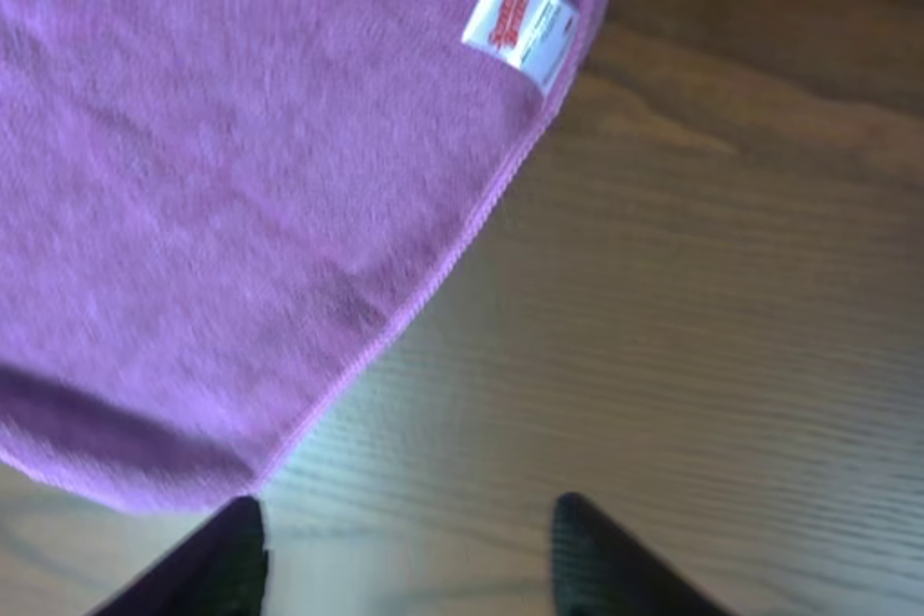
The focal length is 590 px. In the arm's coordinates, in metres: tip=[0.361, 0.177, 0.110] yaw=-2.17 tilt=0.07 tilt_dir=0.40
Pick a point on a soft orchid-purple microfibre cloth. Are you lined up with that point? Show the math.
Soft orchid-purple microfibre cloth: at (162, 191)
Where the gripper would land: (422, 294)
Offset right in the picture ~ -0.089 m
Offset up in the picture ~ 0.034 m
Picture right, in the arm's axes = (cos(yaw), sin(yaw)) = (cos(-2.17), sin(-2.17)) = (-0.564, -0.826)
Picture up, in the arm's axes = (-sin(yaw), cos(yaw)) = (0.826, -0.564)
Move = offset right * picture right + offset up * picture up = -0.089 * (-0.564, -0.826) + 0.034 * (0.826, -0.564) = (0.078, 0.054) m
Goal = tip + move = (0.361, 0.177) + (0.078, 0.054) = (0.439, 0.231) m
Length of the move = sqrt(0.078**2 + 0.054**2) = 0.095 m
Lined up (within 0.02 m)? 0.095 >= 0.02, so no
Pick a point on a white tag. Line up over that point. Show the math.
White tag: at (520, 29)
Where the gripper would land: (422, 294)
Offset right in the picture ~ 0.027 m
Offset up in the picture ~ 0.083 m
Picture right, in the arm's axes = (cos(yaw), sin(yaw)) = (cos(-2.17), sin(-2.17)) = (-0.564, -0.826)
Picture up, in the arm's axes = (-sin(yaw), cos(yaw)) = (0.826, -0.564)
Move = offset right * picture right + offset up * picture up = 0.027 * (-0.564, -0.826) + 0.083 * (0.826, -0.564) = (0.053, -0.069) m
Goal = tip + move = (0.361, 0.177) + (0.053, -0.069) = (0.414, 0.108) m
Length of the move = sqrt(0.053**2 + (-0.069)**2) = 0.087 m
Lined up before moving (within 0.02 m)? 0.087 >= 0.02, so no
